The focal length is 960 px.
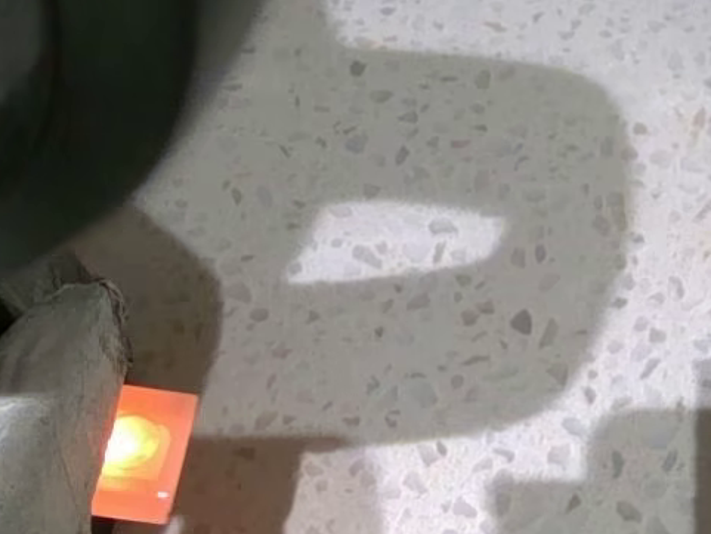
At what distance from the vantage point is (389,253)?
0.17 metres

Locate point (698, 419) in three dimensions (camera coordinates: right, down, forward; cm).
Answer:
(5.4, 2.4, 14.7)

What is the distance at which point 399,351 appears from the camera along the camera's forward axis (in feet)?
0.53

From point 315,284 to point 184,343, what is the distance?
2.5 centimetres

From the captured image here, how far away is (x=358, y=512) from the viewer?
0.15 meters

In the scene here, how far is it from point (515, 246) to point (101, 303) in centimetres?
7.9

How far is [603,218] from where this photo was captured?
171mm

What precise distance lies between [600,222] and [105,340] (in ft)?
0.31

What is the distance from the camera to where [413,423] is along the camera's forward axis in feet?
0.50

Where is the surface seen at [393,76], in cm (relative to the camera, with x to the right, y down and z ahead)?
(0.8, -3.7, 19.6)

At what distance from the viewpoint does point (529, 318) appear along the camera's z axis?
0.16 meters

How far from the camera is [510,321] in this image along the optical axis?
0.529 feet

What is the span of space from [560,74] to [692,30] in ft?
0.10

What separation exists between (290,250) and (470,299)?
0.111ft

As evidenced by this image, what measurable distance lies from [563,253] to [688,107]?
4.2 cm

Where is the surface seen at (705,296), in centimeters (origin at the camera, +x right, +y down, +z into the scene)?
(5.9, 0.5, 16.0)

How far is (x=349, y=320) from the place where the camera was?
0.541 feet

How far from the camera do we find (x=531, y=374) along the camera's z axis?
15.5 centimetres
